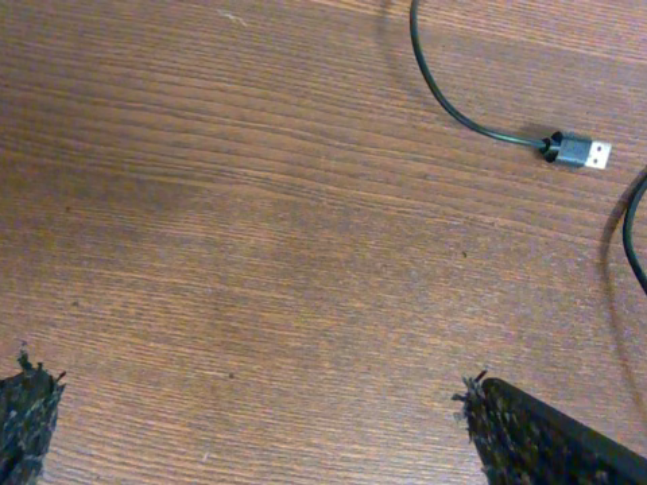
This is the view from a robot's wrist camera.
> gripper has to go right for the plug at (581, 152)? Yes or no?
Yes.
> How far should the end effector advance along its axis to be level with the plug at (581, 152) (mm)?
136 millimetres.
